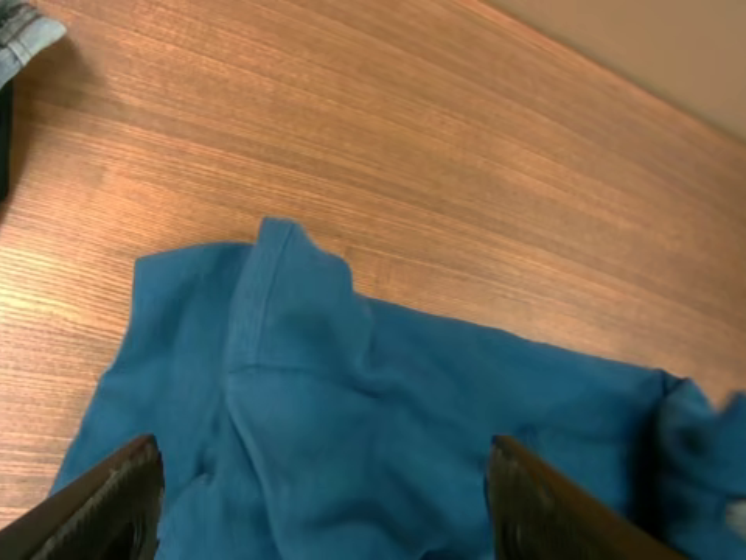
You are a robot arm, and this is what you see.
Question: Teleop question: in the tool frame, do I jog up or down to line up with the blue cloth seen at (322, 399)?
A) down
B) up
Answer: A) down

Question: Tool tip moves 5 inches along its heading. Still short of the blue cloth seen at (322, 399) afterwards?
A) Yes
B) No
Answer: A) Yes

